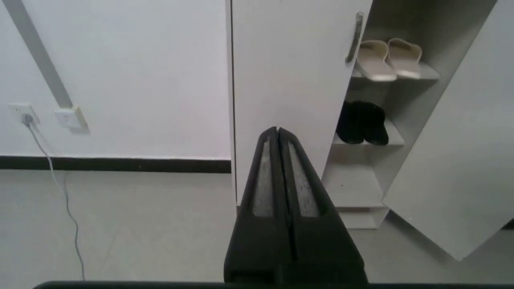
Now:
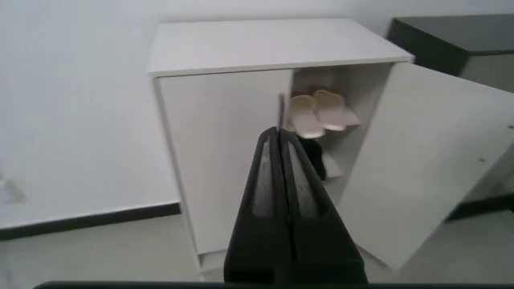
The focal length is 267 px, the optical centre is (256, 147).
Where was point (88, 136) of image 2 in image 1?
[153, 72]
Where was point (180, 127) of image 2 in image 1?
[248, 36]
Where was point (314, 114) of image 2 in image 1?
[386, 62]
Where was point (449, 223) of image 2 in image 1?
out of view
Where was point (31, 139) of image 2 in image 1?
[104, 68]
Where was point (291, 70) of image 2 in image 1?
out of view
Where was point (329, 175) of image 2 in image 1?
[390, 142]
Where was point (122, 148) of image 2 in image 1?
[181, 90]
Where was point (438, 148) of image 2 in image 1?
out of view
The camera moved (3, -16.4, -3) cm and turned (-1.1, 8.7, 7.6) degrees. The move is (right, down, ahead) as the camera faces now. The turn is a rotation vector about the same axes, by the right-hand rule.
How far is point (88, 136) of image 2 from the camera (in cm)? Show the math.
Same point in image 1: (153, 72)
Lens distortion: small
Without the rotation = (153, 72) rotated by (1.1, -8.7, -7.6) degrees = (92, 79)
Disparity in y = 79 − 136 = -57 px
Pixels from centre = 79 − 147 = -68 px
Depth = (focal length × move down − pixels from centre × move ahead) / disparity = (267 × (-16.4) − (-68) × (-3)) / (-57) = (-4378.8 − 204) / (-57) = -4582.8 / (-57) = 80.4 cm
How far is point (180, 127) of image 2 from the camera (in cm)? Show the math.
Same point in image 1: (248, 36)
Lens distortion: small
Without the rotation = (248, 36) rotated by (1.1, -8.7, -7.6) degrees = (191, 32)
Disparity in y = 32 − 127 = -95 px
Pixels from centre = 32 − 147 = -115 px
Depth = (focal length × move down − pixels from centre × move ahead) / disparity = (267 × (-16.4) − (-115) × (-3)) / (-95) = (-4378.8 − 345) / (-95) = -4723.8 / (-95) = 49.7 cm
